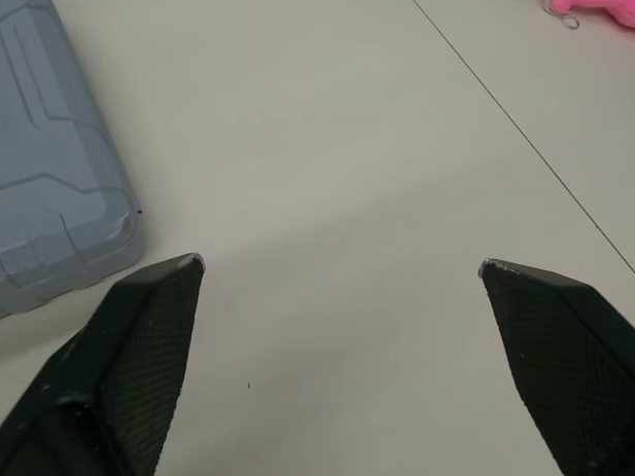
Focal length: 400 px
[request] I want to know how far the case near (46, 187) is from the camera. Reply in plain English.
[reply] The z-distance from the camera to the case near (46, 187) is 181 mm.
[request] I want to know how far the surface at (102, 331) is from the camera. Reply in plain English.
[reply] The z-distance from the camera to the surface at (102, 331) is 61 mm.
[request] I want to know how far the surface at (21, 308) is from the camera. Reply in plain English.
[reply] The z-distance from the camera to the surface at (21, 308) is 179 mm.
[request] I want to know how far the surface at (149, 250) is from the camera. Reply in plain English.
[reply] The z-distance from the camera to the surface at (149, 250) is 203 mm.
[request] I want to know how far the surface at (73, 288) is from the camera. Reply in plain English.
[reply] The z-distance from the camera to the surface at (73, 288) is 187 mm.
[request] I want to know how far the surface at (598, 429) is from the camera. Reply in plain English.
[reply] The z-distance from the camera to the surface at (598, 429) is 62 mm.
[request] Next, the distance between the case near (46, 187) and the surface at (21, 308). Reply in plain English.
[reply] The direct distance between the case near (46, 187) and the surface at (21, 308) works out to 56 mm.
